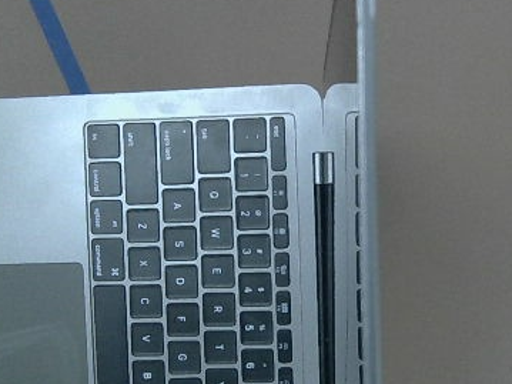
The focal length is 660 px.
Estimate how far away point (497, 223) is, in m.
0.431
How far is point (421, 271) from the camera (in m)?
0.419
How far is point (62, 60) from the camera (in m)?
0.360
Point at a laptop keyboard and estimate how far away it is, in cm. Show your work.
Pixel: (190, 226)
Edges: (96, 349), (293, 343)
Apparent size = √((293 − 96)² + (349 − 343)²) = 197 px
Real size ≈ 9.9 cm
Depth = focal length × real size ÷ apparent size = 660 × 9.9 ÷ 197 = 33.2 cm
